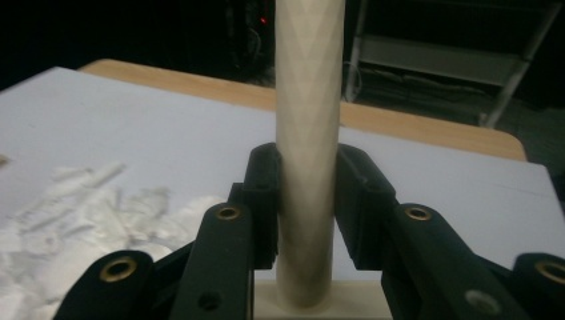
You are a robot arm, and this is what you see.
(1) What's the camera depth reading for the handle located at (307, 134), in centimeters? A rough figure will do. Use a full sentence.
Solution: Measured from the camera, the handle located at (307, 134) is 9 centimetres away.
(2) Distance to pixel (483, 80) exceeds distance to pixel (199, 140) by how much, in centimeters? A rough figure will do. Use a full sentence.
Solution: The depth of pixel (483, 80) minus the depth of pixel (199, 140) comes out to 99 centimetres.
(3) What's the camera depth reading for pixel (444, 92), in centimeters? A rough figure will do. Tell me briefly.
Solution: Pixel (444, 92) lies at roughly 156 centimetres from the camera.
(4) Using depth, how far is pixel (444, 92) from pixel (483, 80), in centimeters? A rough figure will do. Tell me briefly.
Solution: As the crow flies, pixel (444, 92) to pixel (483, 80) is 20 centimetres.
